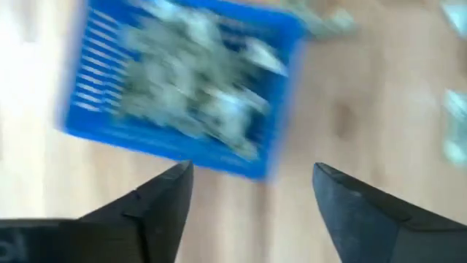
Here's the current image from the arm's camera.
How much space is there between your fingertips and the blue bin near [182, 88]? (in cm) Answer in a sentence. The blue bin near [182, 88] is 10.7 centimetres away.
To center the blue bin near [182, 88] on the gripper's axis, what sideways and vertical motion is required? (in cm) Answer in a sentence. It's 5.2 centimetres left and 2.6 centimetres up.
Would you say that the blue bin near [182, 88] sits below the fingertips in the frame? No.
